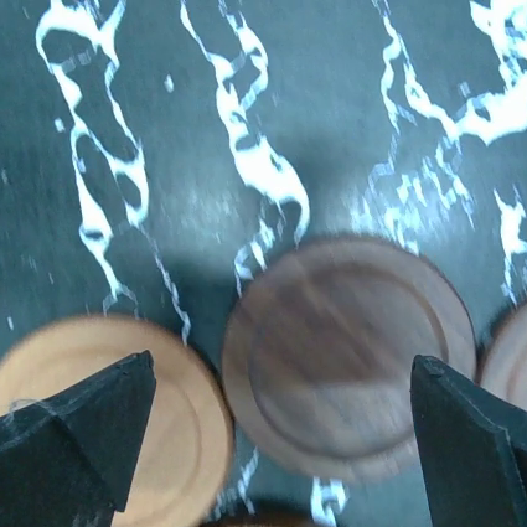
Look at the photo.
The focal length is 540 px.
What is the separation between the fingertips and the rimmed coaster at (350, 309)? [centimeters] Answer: about 4.8 centimeters
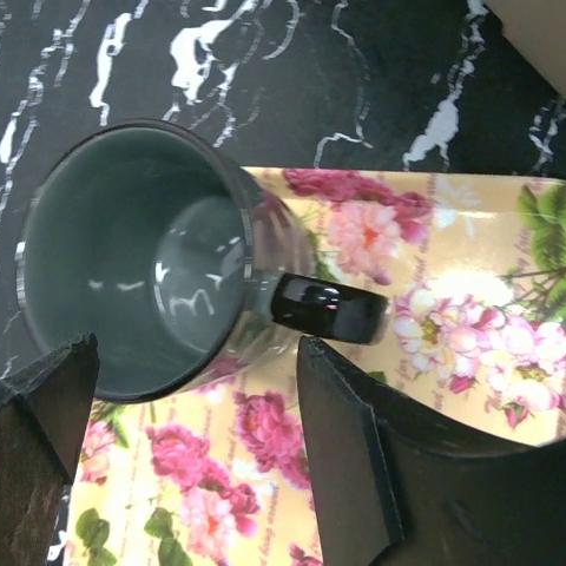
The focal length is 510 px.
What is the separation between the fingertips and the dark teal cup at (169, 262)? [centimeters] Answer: about 9.2 centimeters
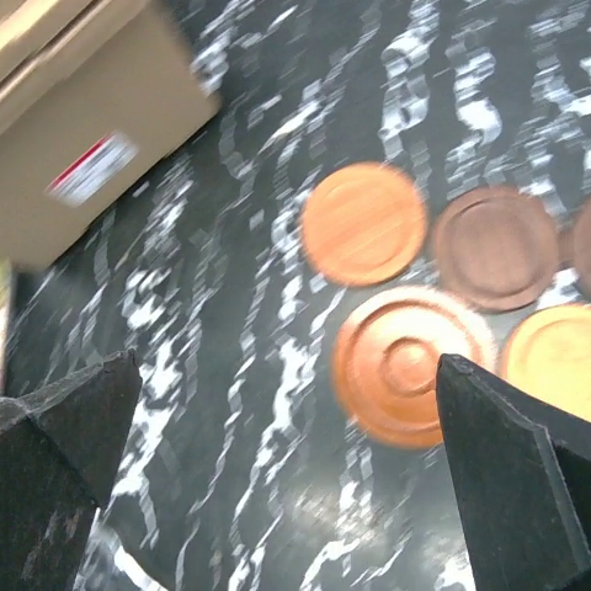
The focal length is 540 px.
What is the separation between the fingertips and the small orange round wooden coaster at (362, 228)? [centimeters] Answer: about 25.6 centimeters
